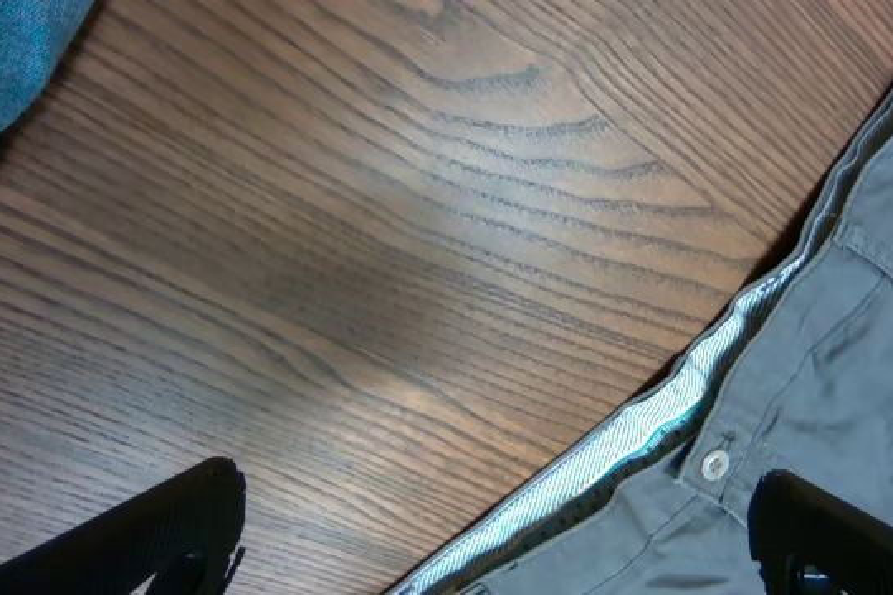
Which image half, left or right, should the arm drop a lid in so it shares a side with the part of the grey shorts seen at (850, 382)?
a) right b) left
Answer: a
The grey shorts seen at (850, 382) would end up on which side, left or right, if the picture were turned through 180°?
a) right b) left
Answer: b
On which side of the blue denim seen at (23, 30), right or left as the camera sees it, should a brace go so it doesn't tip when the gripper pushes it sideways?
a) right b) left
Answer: b
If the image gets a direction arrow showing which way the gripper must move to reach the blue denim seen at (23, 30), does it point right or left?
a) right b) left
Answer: b
